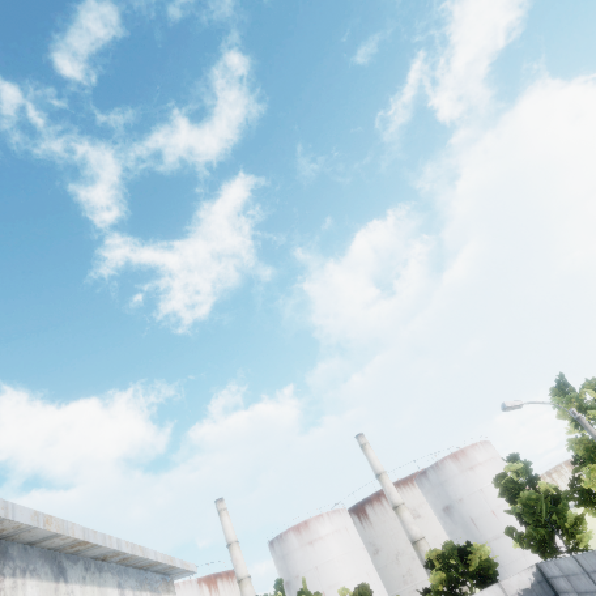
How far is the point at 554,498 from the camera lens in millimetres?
30479

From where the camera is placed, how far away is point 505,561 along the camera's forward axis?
178 ft

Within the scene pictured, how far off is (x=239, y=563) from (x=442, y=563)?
3513 cm

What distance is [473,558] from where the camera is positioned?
30597mm

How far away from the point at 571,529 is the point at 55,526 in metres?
35.9

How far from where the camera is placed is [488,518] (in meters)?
56.9

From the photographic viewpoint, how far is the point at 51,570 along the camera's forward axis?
455cm

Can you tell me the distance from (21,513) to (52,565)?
134 cm

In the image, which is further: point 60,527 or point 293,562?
point 293,562

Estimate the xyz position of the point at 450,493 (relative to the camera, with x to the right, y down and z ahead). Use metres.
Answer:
(21.22, 28.33, 60.21)

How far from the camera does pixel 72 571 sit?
4.95 meters

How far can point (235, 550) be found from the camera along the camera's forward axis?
2227 inches

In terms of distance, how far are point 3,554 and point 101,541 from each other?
1502 millimetres

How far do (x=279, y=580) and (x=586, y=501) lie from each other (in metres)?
22.6

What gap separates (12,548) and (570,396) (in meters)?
26.4

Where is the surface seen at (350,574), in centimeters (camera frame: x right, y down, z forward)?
(661, 3670, 5342)

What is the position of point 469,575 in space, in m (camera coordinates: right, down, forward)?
(12.20, 20.32, 30.26)

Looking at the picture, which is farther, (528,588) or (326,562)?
(326,562)

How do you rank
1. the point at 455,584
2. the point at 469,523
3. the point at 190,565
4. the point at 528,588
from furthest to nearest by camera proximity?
the point at 469,523 → the point at 455,584 → the point at 528,588 → the point at 190,565

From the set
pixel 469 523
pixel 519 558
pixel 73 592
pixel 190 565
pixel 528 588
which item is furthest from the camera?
pixel 469 523

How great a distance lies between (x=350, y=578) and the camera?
53047 mm

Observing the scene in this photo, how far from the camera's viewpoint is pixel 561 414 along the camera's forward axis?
76.6 ft

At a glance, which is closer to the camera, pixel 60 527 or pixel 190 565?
pixel 60 527
